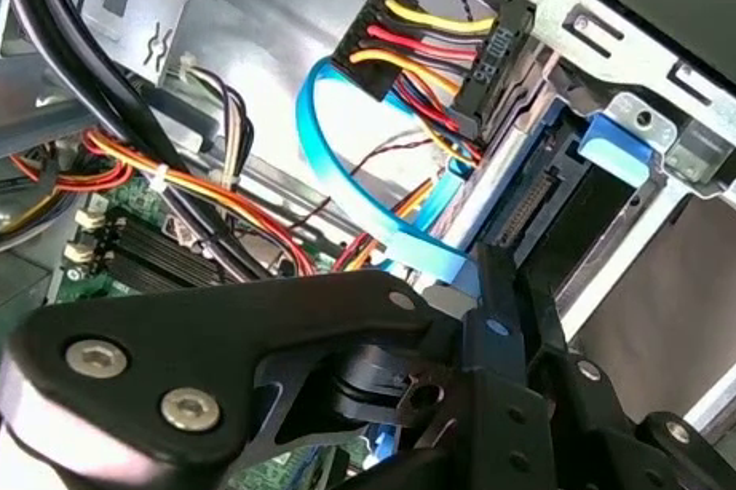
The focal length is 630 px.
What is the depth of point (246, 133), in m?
0.250
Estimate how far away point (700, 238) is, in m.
0.258
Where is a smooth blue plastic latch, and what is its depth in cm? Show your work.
Location: (609, 144)
Edges: (588, 132), (649, 171)
Size in pixels = √((649 - 588)² + (171 - 132)²) = 72 px
Actual size ≈ 1.6 cm
Depth = focal length × actual size / size in pixels = 630 × 1.6 / 72 = 14.0 cm
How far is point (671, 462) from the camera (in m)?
0.109
